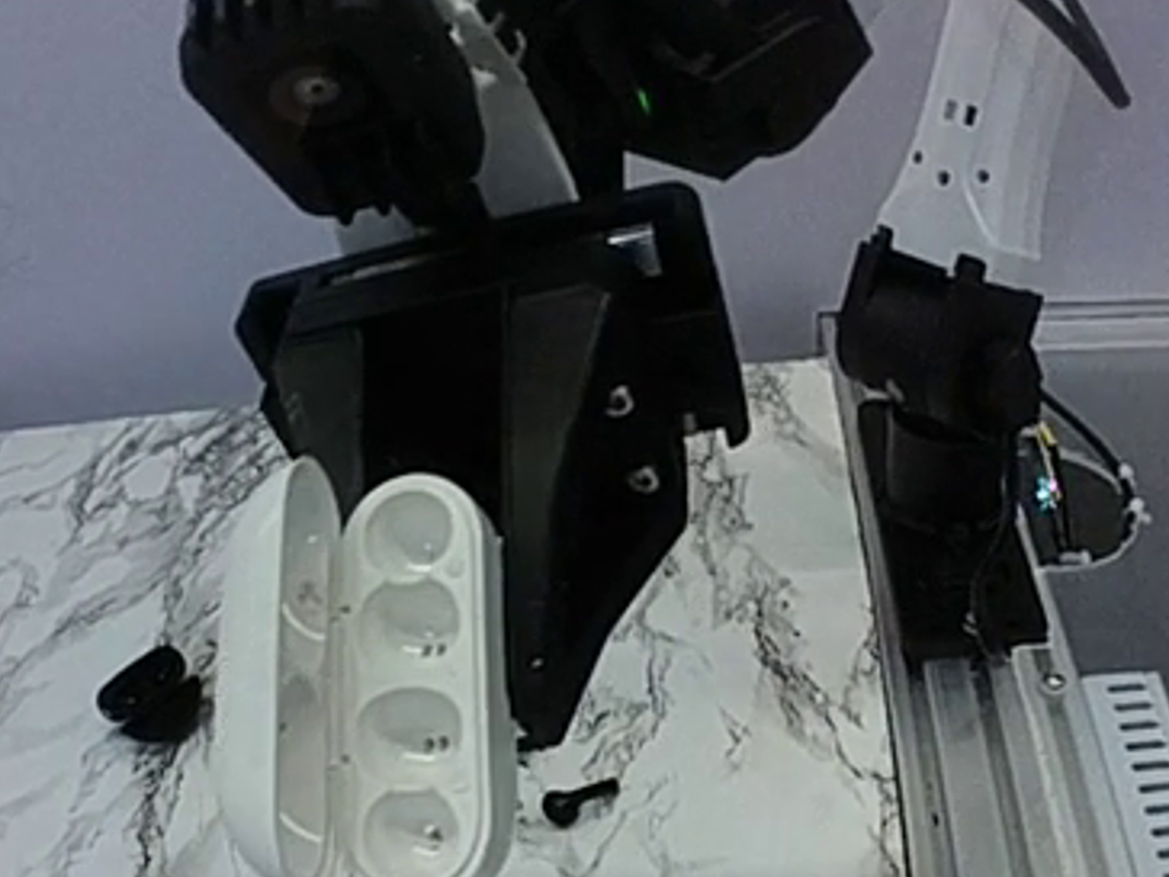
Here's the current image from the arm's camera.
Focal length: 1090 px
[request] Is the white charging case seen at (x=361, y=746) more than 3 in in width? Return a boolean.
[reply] False
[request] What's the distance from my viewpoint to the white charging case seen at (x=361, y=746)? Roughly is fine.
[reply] ~6 in.
